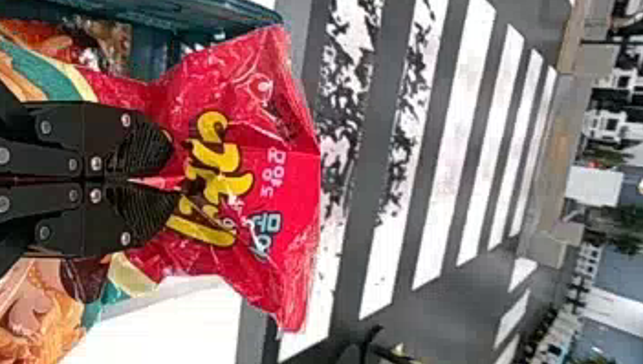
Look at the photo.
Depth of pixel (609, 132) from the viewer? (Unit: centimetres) 731.8cm
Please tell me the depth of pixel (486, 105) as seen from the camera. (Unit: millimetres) 3456mm
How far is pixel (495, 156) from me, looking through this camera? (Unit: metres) 3.995m
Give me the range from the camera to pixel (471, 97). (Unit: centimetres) 317.6cm
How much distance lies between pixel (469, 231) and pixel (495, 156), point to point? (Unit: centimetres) 79.1cm
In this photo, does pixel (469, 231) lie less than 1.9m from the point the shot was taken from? nope
